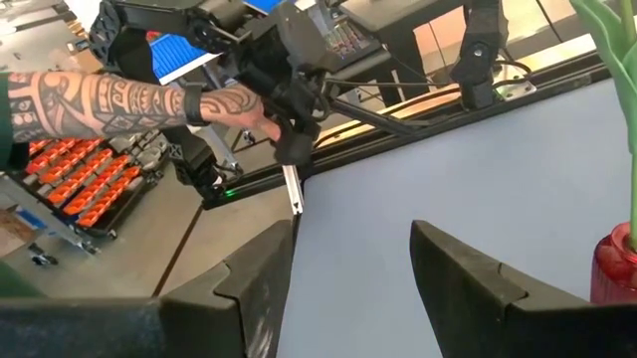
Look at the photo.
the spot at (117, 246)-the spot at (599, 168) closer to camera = spot at (599, 168)
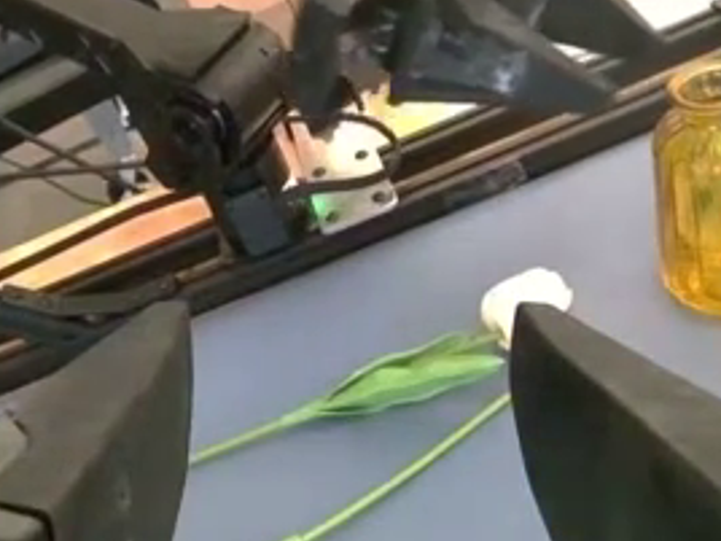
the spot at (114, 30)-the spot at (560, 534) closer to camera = spot at (560, 534)
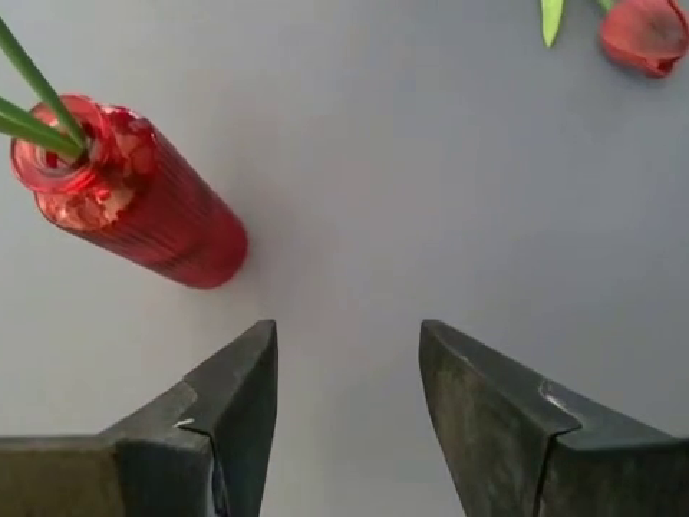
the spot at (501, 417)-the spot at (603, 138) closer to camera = spot at (501, 417)
